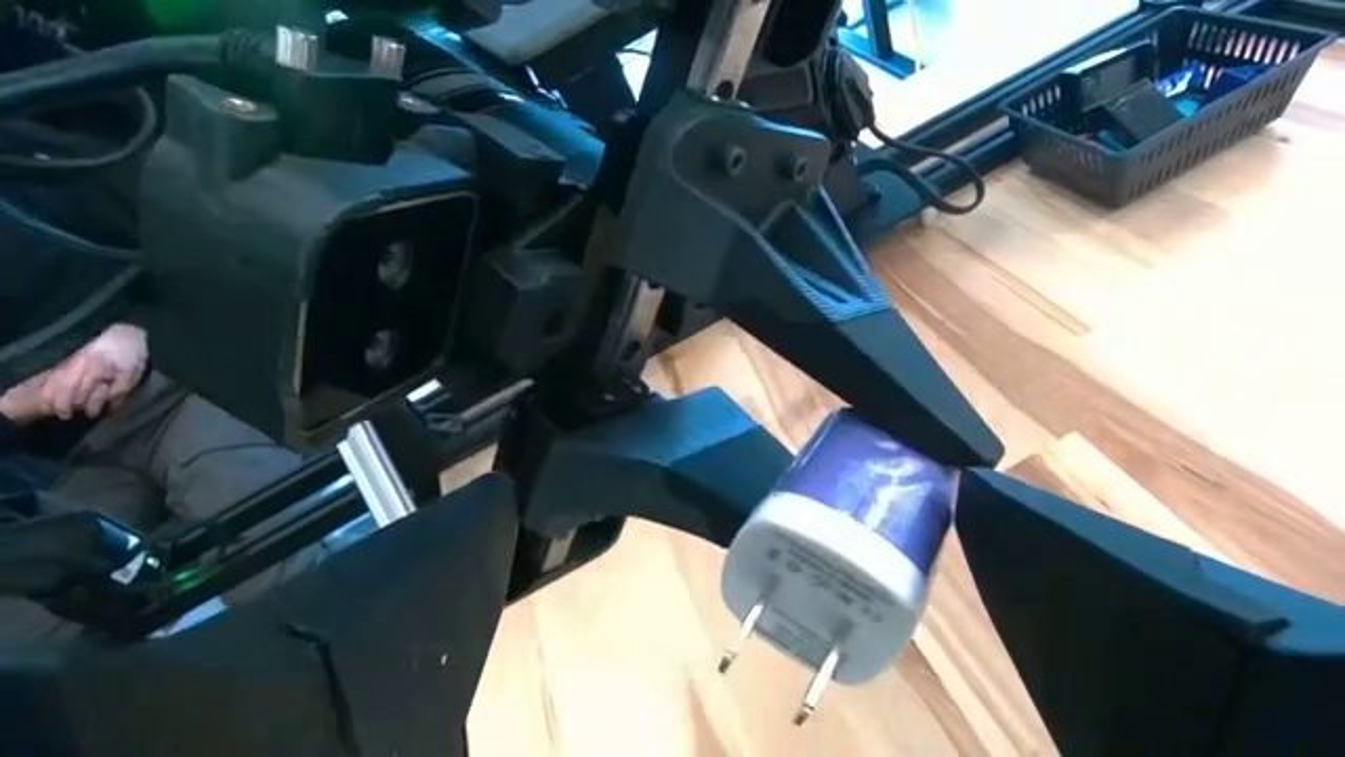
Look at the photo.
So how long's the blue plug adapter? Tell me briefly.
0.040 meters, roughly.

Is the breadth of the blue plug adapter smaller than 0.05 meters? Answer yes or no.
yes

